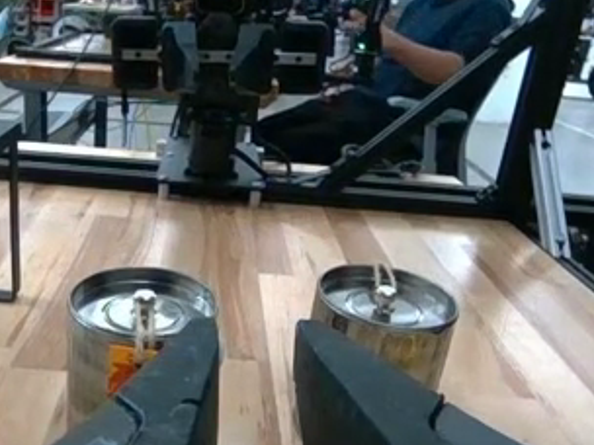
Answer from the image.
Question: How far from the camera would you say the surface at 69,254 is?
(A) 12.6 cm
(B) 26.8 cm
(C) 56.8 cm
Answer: C

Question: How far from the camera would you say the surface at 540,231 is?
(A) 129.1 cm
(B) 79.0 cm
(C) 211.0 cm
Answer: B

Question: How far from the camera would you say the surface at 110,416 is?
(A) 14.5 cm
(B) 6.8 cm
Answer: B

